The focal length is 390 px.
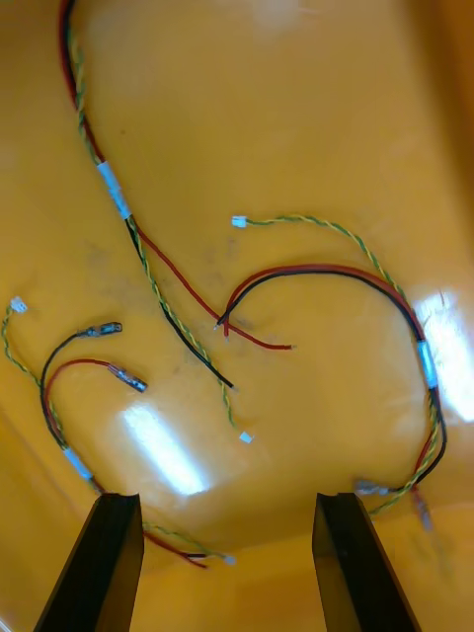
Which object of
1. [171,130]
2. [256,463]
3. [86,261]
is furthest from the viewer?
[256,463]

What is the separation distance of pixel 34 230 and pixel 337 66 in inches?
5.65

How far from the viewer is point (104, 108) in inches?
6.06

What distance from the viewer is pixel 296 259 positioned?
6.49 inches

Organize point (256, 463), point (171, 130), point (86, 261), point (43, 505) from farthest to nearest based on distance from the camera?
point (43, 505), point (256, 463), point (86, 261), point (171, 130)

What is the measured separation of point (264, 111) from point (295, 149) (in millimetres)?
18

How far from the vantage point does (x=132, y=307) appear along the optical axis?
7.31 inches

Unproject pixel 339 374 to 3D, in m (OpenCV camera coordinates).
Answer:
(0.052, 0.028, 0.182)

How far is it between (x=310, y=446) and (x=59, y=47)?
0.207m

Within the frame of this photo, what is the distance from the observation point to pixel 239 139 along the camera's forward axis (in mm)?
151

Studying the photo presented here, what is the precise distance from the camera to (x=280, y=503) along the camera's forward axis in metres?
0.218

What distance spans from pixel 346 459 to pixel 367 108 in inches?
6.35

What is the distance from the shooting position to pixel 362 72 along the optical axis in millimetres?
136

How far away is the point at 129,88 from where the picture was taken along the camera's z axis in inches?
5.90

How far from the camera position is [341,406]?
189 mm

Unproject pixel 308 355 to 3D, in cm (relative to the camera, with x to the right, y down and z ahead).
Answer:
(3.7, 1.8, 18.1)

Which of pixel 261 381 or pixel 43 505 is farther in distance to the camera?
pixel 43 505

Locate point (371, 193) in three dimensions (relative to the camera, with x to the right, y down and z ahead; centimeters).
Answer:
(5.6, -4.8, 15.1)

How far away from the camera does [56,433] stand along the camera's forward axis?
0.220 meters

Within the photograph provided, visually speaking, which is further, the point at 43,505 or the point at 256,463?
the point at 43,505

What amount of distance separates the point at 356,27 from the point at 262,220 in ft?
0.239

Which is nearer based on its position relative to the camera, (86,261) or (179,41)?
(179,41)

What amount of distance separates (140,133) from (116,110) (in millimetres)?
13
